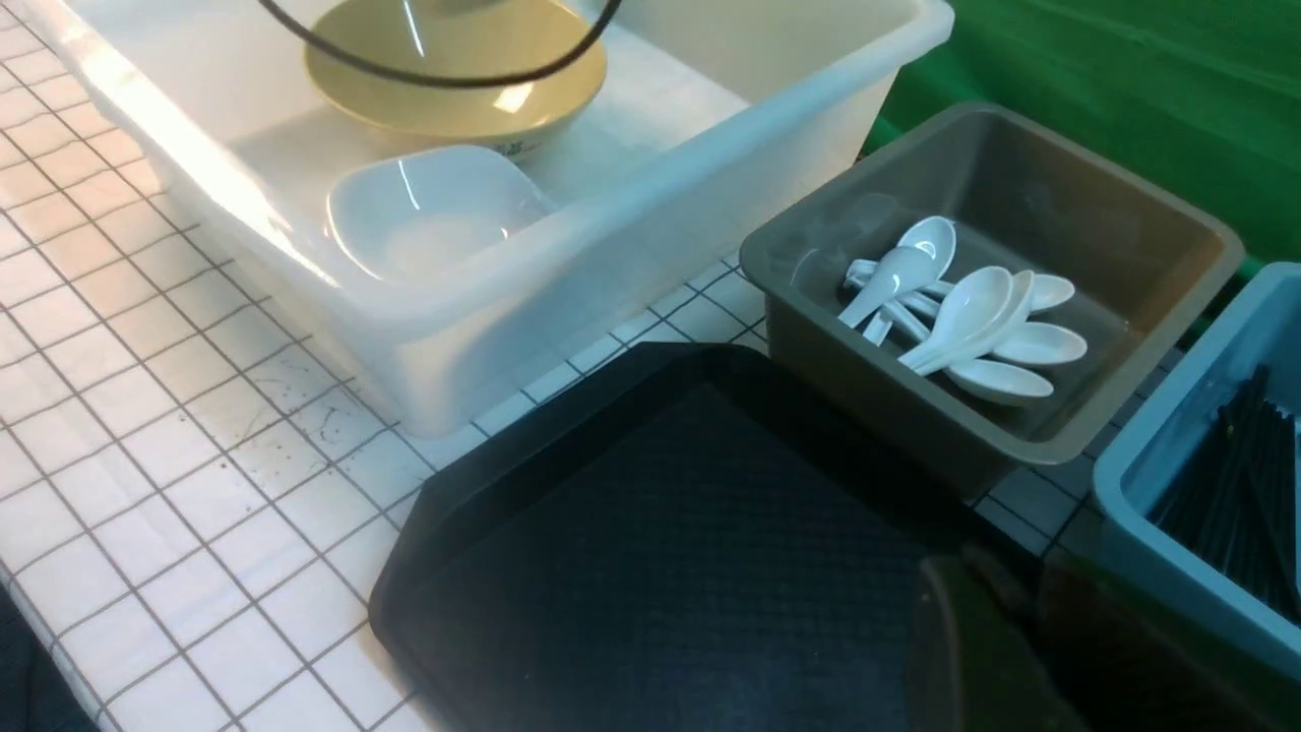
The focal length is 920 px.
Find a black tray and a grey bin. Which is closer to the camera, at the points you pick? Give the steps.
Black tray: at (647, 577), depth ≈ 51.6 cm
Grey bin: at (1059, 215), depth ≈ 69.1 cm
Comparison: 51.6 < 69.1
Closer to the camera: black tray
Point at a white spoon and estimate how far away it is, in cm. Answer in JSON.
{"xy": [973, 306], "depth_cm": 63.2}
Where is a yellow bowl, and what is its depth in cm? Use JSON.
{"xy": [503, 39], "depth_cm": 74.1}
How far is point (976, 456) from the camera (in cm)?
52.6
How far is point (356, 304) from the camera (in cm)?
42.5
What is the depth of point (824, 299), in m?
0.661
